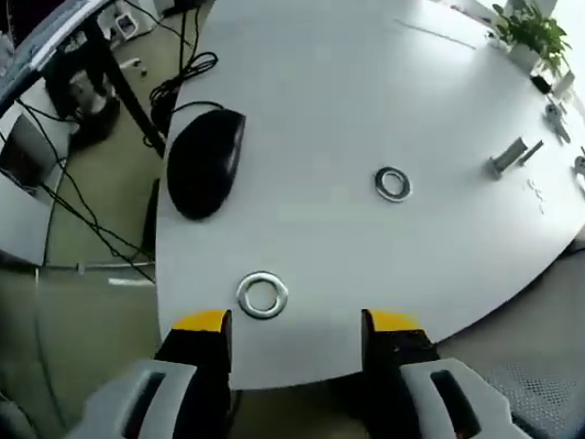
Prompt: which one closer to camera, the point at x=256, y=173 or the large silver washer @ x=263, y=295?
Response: the large silver washer @ x=263, y=295

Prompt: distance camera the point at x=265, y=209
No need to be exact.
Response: approx. 193 mm

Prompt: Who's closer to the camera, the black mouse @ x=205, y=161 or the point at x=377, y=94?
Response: the black mouse @ x=205, y=161

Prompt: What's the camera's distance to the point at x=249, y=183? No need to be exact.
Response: approx. 201 mm

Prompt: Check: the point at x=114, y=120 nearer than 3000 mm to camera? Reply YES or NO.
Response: YES

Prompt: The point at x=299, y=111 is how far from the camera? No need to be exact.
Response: approx. 234 mm

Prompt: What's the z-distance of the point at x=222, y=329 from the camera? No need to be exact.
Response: approx. 85 mm

